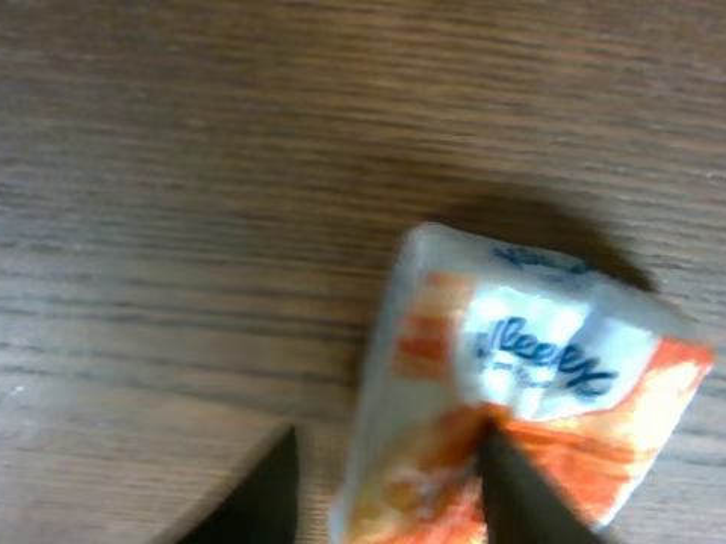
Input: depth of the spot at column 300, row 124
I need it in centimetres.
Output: Looks like 7.9 centimetres.
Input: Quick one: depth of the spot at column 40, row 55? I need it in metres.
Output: It's roughly 0.075 metres from the lens.
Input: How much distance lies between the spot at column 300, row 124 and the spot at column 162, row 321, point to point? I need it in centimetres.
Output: Roughly 4.6 centimetres in a straight line.
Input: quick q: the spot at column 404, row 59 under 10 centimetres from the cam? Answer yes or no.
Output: Yes
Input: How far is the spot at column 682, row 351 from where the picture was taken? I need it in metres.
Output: I'd estimate 0.074 metres.
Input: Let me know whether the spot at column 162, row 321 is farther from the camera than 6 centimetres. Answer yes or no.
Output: Yes
